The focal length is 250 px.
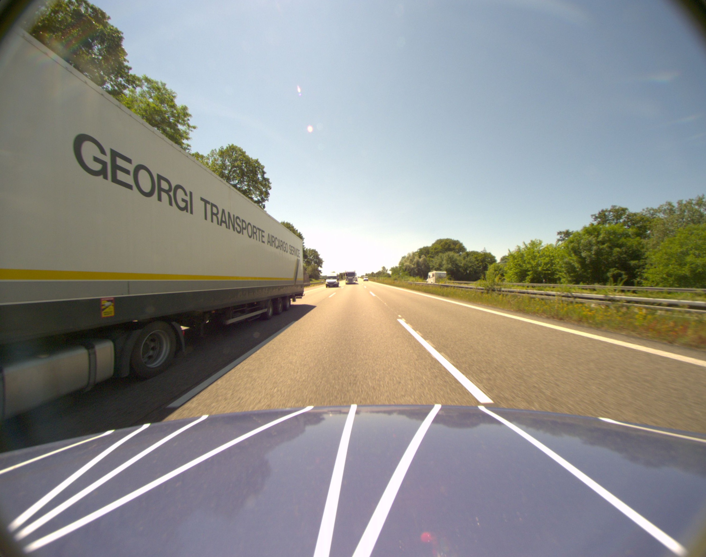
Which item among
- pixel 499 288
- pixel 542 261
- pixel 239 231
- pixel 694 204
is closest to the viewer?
pixel 239 231

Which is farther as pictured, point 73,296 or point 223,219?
point 223,219

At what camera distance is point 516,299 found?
11755 mm

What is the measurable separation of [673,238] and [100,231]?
137ft

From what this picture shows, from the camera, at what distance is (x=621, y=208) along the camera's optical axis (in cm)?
7106

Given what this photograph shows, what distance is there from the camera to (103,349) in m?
3.41

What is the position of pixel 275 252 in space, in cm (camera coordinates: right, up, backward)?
(-323, 117, -1015)

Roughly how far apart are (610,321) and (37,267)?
36.1 feet

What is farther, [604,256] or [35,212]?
[604,256]

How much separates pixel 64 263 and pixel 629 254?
4712cm

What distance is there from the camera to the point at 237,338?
7140mm

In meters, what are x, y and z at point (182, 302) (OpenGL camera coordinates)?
(-3.18, -0.38, -4.59)

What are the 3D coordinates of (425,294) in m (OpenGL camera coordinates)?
(6.14, -1.14, -21.34)

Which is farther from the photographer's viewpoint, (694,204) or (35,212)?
(694,204)

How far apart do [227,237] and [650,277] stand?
39.4m

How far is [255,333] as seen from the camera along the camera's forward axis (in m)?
7.79

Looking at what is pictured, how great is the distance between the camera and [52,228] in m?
2.67

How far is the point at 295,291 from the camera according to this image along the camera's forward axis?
13.3 metres

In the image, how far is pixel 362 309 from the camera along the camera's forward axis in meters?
12.6

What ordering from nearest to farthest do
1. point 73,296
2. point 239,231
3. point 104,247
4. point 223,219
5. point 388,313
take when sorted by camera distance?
point 73,296, point 104,247, point 223,219, point 239,231, point 388,313

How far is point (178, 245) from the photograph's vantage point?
4.58 m

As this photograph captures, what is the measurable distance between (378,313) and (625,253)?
39079mm

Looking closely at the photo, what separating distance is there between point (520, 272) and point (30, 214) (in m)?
55.4
